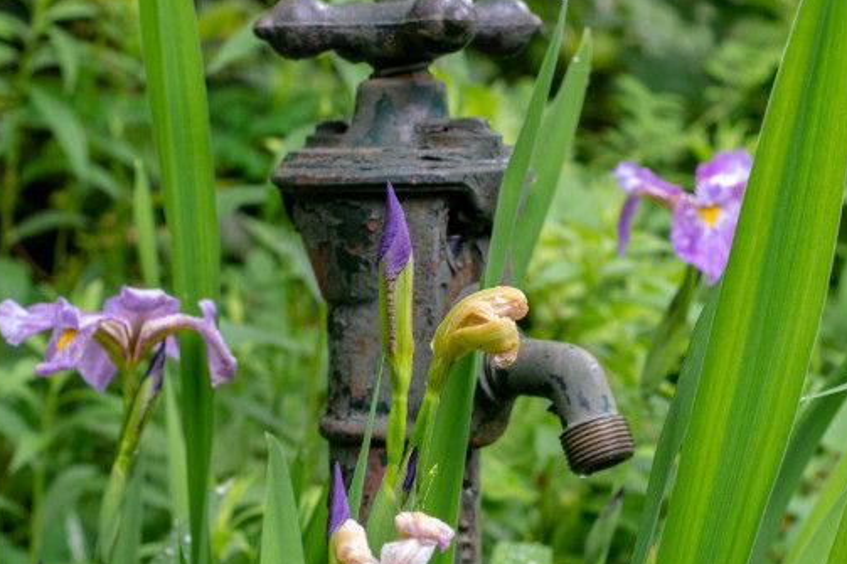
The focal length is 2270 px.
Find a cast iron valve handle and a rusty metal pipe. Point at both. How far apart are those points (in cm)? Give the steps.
Cast iron valve handle: pixel (398, 27), depth ~ 103.7 cm
Rusty metal pipe: pixel (568, 401), depth ~ 96.6 cm
Gap in the image plane ~ 18.3 cm
Depth gap = 103.7 - 96.6 = 7.1 cm
Total distance = sqrt(gap in the image plane**2 + depth gap**2) = sqrt(18.3**2 + 7.1**2) = 19.6 cm
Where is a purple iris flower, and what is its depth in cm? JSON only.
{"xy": [113, 334], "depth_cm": 103.7}
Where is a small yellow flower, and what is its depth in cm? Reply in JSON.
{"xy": [479, 330], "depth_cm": 86.0}
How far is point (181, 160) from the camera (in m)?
1.07
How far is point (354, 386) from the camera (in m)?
1.04
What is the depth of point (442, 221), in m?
1.02
